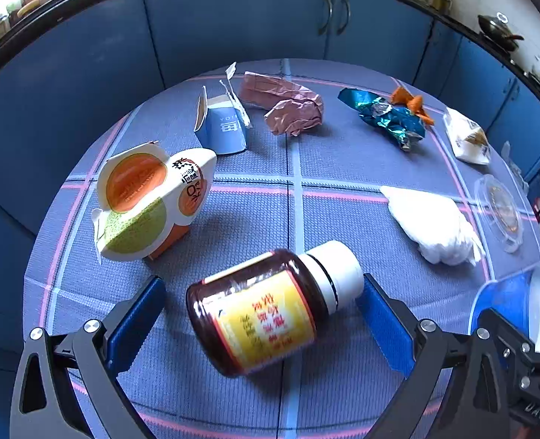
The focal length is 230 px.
- Could you estimate how far pixel (328, 60) is from the camera?
Options: 17.5 inches | 11.9 inches | 8.1 inches | 25.6 inches
- 17.5 inches
- Is the brown medicine bottle at (260, 311) nearer to the camera than pixel (138, 67), or the other way round?
Options: the brown medicine bottle at (260, 311) | pixel (138, 67)
- the brown medicine bottle at (260, 311)
- How far is pixel (387, 310) from where the picture was taken?
Options: 1.6 inches | 0.4 inches | 0.9 inches | 3.2 inches
- 3.2 inches
- I want the one farther from the camera, pixel (362, 370) or pixel (430, 109).
Options: pixel (362, 370) | pixel (430, 109)
- pixel (430, 109)
- Quick one: depth of pixel (109, 319)?
Options: 5.8 inches | 0.6 inches | 1.2 inches | 2.7 inches
- 2.7 inches
